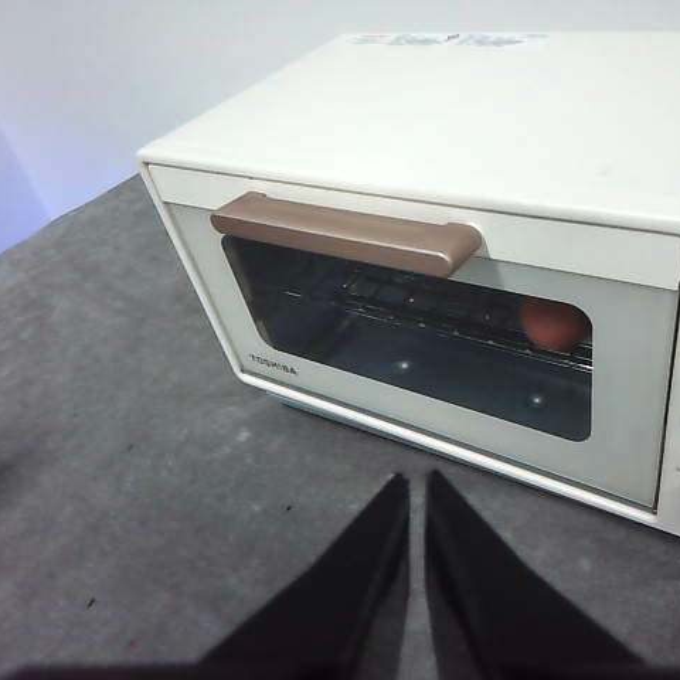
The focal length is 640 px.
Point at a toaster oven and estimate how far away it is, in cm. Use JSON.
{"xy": [516, 170], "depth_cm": 26.6}
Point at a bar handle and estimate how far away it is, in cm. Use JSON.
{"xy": [347, 234], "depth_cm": 27.2}
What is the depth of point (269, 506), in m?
0.409
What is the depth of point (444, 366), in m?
0.453
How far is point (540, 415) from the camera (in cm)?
40.5
